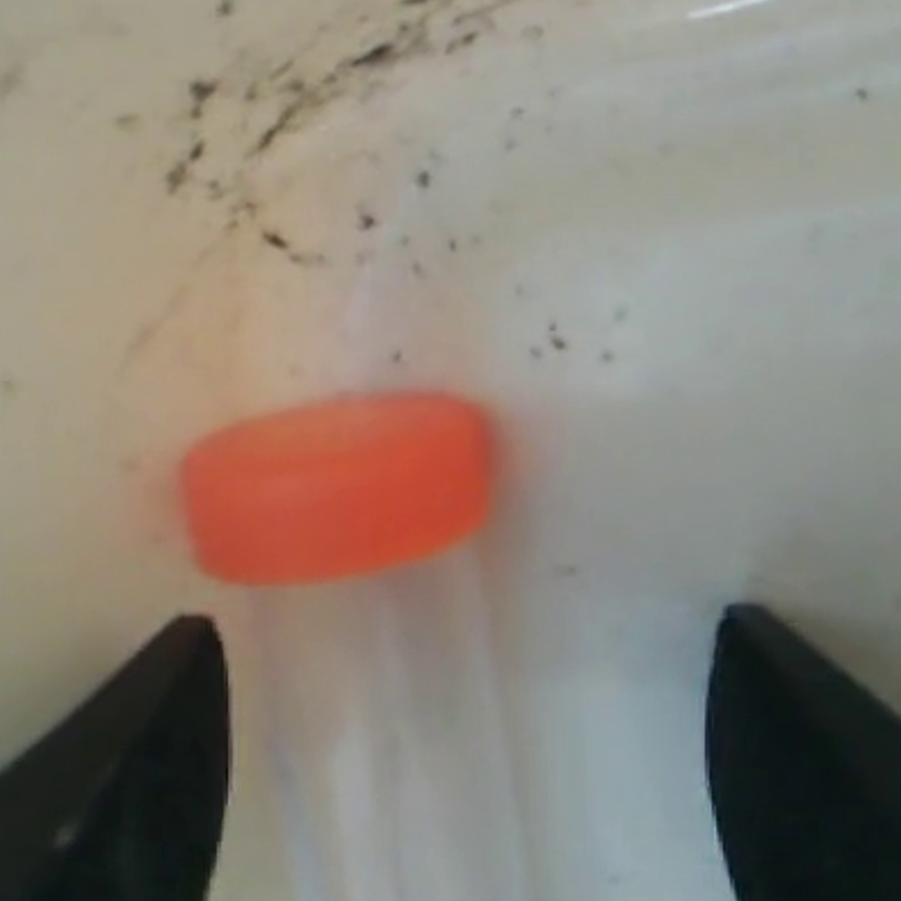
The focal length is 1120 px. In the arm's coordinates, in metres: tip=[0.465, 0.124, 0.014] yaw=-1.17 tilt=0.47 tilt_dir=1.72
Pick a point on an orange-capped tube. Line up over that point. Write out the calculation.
Orange-capped tube: at (336, 486)
Going straight down, the gripper lands at: (493, 663)
Gap right in the picture ≈ -0.009 m
Gap up in the picture ≈ 0.025 m
Picture right, in the arm's axes = (cos(yaw), sin(yaw)) = (cos(-1.17), sin(-1.17)) = (0.390, -0.921)
Picture up, in the arm's axes = (-sin(yaw), cos(yaw)) = (0.921, 0.390)
Move = gap right × picture right + gap up × picture up = -0.009 × (0.390, -0.921) + 0.025 × (0.921, 0.390) = (0.020, 0.018) m
New position = tip + move = (0.465, 0.124) + (0.020, 0.018) = (0.485, 0.142) m
Length of the move = √(0.020² + 0.018²) = 0.027 m
Already lined up (within 0.02 m)? 0.027 ≥ 0.02, so no
